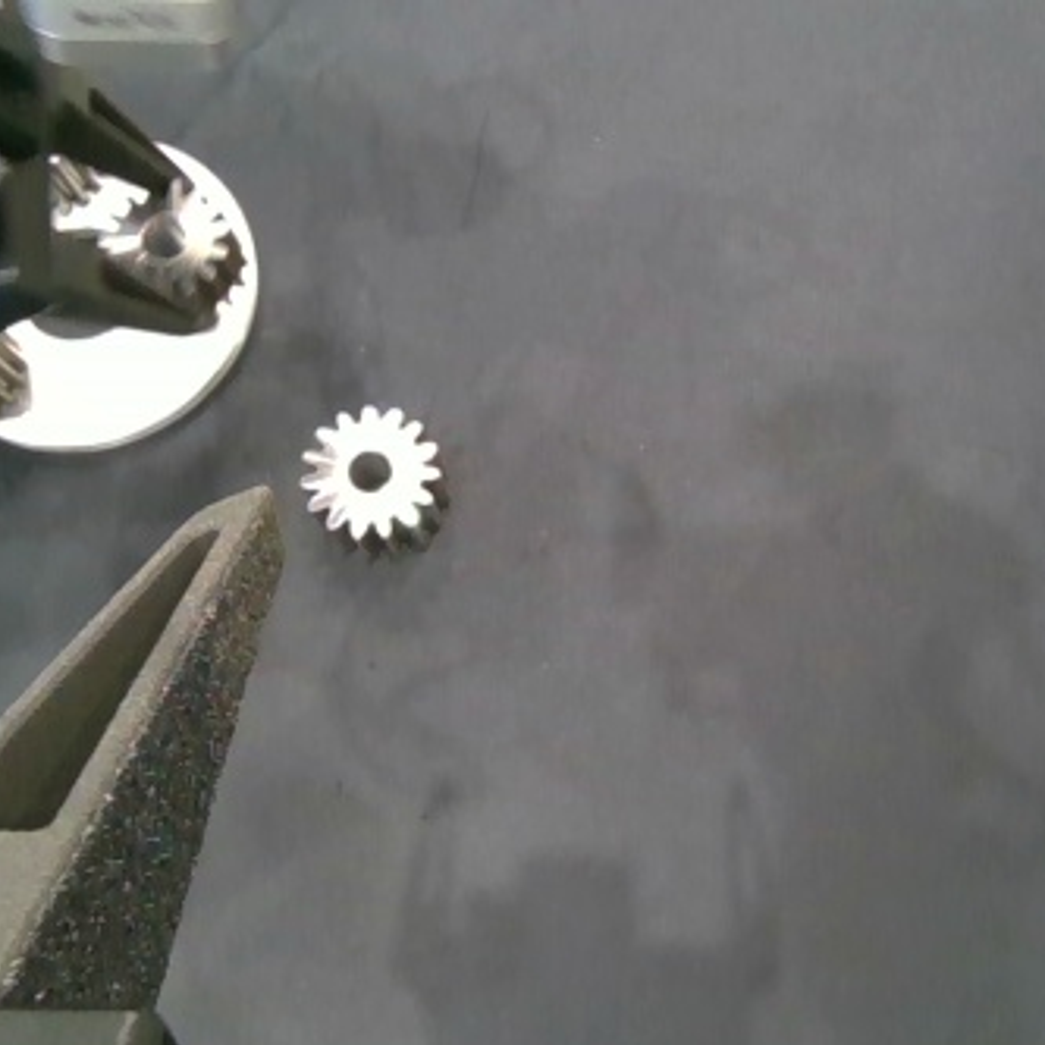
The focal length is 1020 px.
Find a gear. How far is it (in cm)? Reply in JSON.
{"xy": [371, 484], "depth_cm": 38.6}
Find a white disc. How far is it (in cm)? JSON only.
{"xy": [114, 378], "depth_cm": 39.4}
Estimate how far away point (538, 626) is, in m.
0.380
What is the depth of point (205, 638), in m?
0.100
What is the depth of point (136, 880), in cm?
8.5
